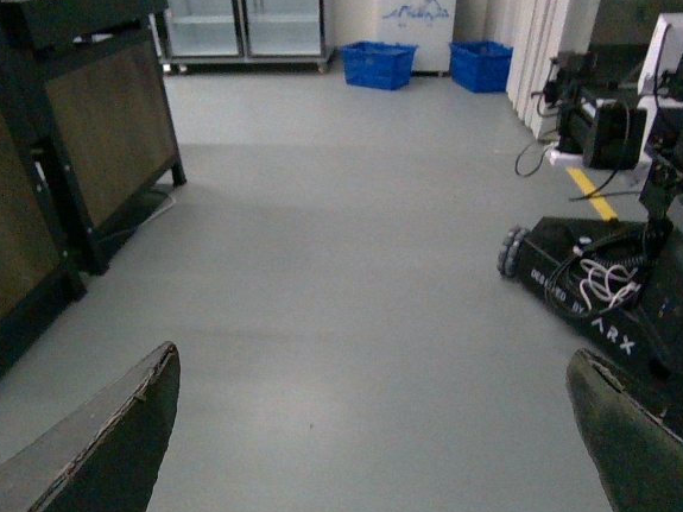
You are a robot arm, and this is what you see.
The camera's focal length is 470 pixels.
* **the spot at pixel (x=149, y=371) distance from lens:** 84 mm
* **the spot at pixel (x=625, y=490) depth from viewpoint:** 83 mm
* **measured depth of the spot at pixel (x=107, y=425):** 72 mm
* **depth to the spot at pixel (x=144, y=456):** 82 mm
